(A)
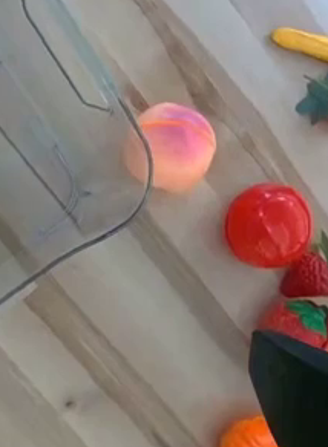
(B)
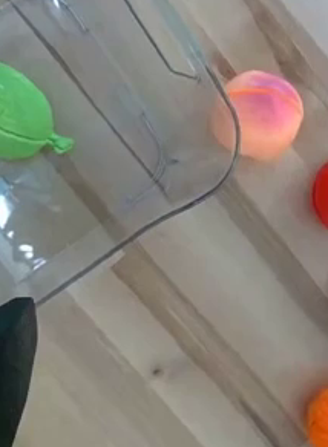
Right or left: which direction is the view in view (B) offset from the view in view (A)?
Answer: left
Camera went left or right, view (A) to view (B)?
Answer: left
